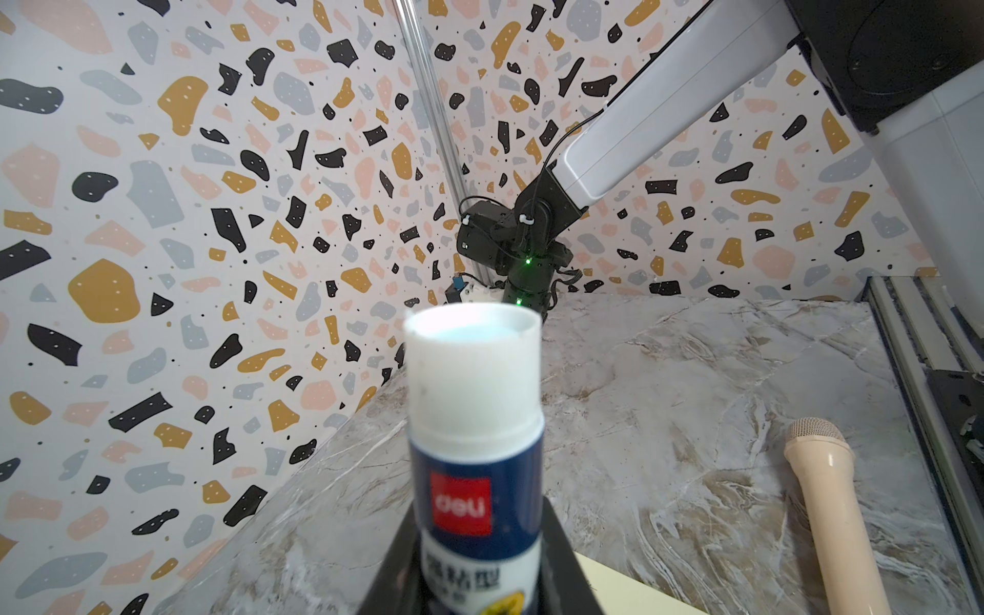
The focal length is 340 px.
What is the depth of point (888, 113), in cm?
21.8
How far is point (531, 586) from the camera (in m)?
0.065
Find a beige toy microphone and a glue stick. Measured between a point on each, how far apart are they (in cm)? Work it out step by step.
Beige toy microphone: at (818, 451), depth ≈ 31.9 cm
Glue stick: at (497, 503), depth ≈ 5.6 cm
Offset in the image plane ≈ 31.8 cm
Depth offset = 31.9 - 5.6 = 26.3 cm
Distance = √(offset in the image plane² + depth offset²) = √(31.8² + 26.3²) = 41.3 cm
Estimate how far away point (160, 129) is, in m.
0.418
